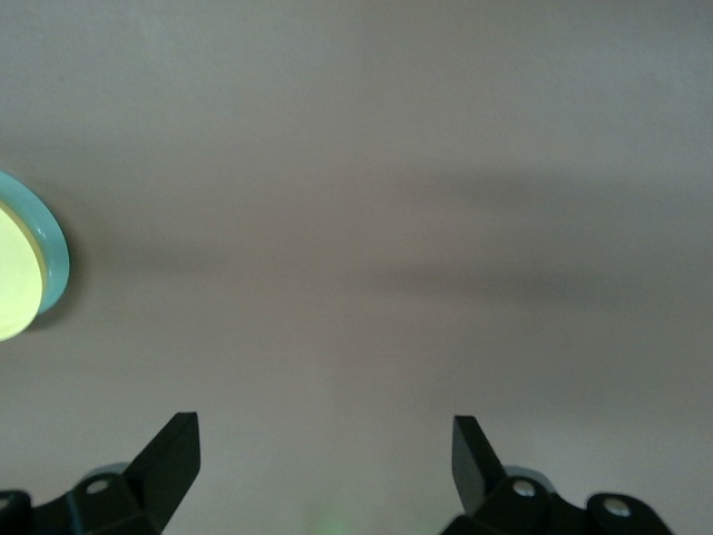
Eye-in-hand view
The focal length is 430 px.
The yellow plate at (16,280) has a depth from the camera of 42.8 cm.
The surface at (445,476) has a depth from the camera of 57.8 cm.
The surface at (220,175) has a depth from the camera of 43.5 cm.
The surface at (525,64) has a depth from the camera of 39.5 cm.
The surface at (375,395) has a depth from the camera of 53.0 cm.
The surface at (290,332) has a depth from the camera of 49.9 cm.
